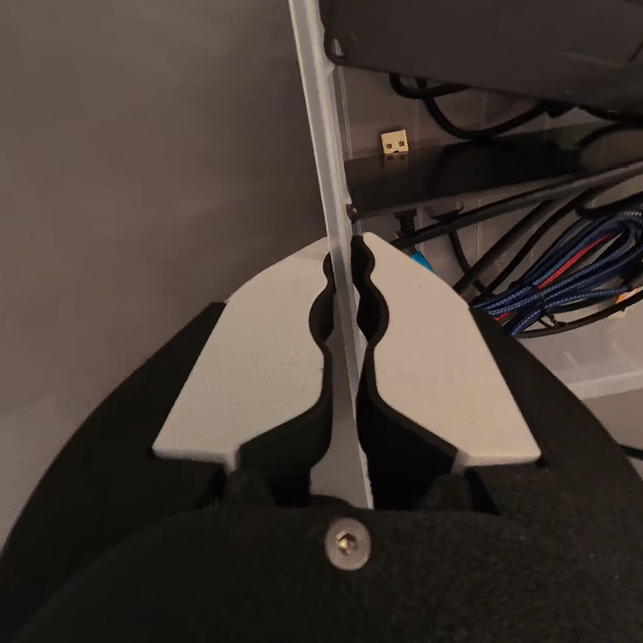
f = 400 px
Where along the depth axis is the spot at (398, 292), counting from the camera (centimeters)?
9.9 cm
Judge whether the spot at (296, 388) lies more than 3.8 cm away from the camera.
Yes
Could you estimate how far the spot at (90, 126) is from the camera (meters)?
0.176 m
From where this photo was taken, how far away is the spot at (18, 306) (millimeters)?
226 mm
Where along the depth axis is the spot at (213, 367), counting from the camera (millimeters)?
82 mm
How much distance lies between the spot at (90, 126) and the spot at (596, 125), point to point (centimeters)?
22.1 cm
